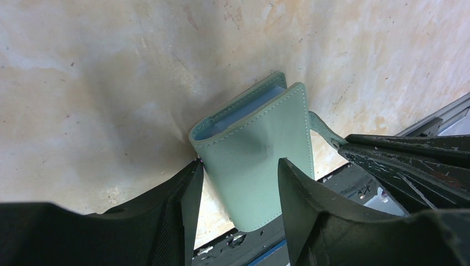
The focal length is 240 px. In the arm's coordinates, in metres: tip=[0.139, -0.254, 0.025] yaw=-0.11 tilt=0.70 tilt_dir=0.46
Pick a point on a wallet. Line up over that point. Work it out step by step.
Wallet: pixel (255, 132)
Where the gripper would land: (238, 164)
Offset right in the picture: about 0.007 m
Offset up in the picture: about 0.023 m
Picture right, in the arm's axes = (cos(yaw), sin(yaw)) = (cos(-0.11), sin(-0.11)) = (0.994, -0.110)
Picture up, in the arm's axes = (-sin(yaw), cos(yaw)) = (0.110, 0.994)
Move = offset right * picture right + offset up * picture up = 0.007 * (0.994, -0.110) + 0.023 * (0.110, 0.994) = (0.009, 0.022) m
Goal = tip + move = (0.139, -0.254) + (0.009, 0.022) = (0.148, -0.232) m
Distance to move = sqrt(0.009^2 + 0.022^2) = 0.024 m
Already lined up (within 0.02 m)? 0.024 >= 0.02, so no
